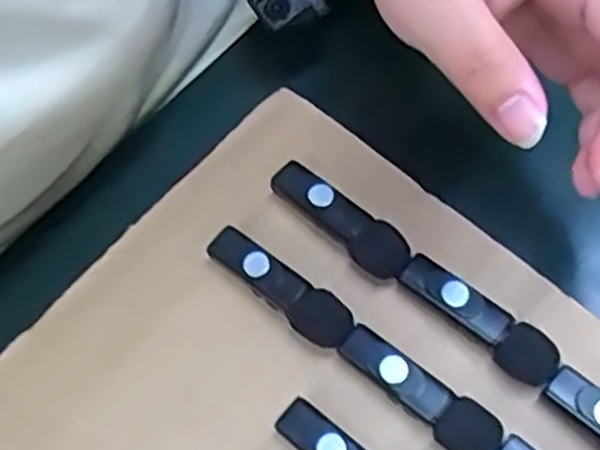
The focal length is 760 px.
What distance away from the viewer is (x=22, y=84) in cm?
27.0

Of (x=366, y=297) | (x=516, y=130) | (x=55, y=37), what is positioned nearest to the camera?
(x=516, y=130)

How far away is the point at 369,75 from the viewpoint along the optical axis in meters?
0.361

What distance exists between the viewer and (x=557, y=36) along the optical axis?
10.05 inches

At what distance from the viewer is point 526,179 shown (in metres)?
0.341

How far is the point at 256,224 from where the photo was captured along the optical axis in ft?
1.045

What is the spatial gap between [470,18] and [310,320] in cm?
12.7

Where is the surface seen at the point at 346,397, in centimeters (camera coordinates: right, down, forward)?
(1.7, 6.5, 28.6)

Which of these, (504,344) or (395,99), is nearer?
(504,344)

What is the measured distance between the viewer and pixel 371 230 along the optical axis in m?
0.297

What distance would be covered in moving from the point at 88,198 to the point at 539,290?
0.218 meters

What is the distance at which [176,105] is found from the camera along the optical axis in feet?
1.208

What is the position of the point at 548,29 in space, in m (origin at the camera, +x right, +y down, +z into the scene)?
(0.085, -0.067, 0.255)

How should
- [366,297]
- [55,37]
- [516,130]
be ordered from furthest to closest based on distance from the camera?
1. [366,297]
2. [55,37]
3. [516,130]

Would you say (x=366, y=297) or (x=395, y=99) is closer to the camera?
(x=366, y=297)

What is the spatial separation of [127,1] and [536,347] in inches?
7.66

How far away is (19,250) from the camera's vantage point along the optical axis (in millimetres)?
382

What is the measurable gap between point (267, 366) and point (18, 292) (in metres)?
0.152

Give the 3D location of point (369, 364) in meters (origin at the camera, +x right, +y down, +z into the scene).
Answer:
(0.025, 0.051, 0.277)

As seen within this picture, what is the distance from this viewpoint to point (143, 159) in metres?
0.371

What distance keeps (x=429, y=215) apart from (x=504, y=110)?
9.8cm

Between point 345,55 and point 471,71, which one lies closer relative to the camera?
point 471,71

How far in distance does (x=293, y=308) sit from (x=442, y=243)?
0.225 ft
